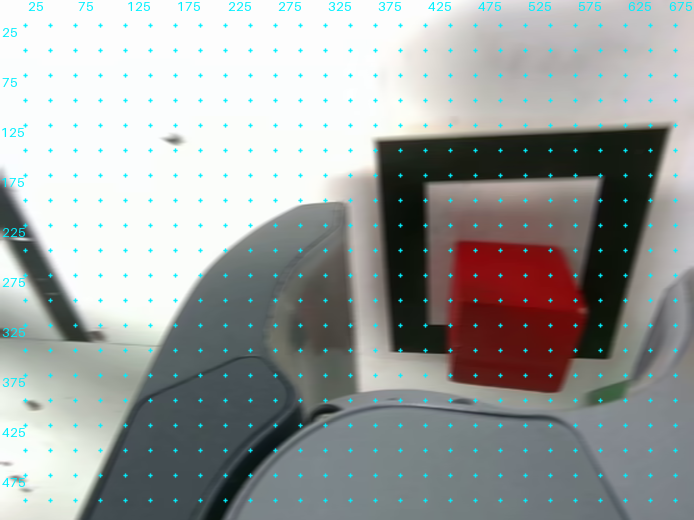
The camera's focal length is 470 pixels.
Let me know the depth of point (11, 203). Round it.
Roughly 22cm from the viewpoint.
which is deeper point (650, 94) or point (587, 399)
It's point (587, 399).
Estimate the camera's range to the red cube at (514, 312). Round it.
Looks like 16cm.
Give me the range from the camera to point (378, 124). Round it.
It's 17cm away.
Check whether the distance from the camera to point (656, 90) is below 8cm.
no
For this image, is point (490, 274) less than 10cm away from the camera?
no
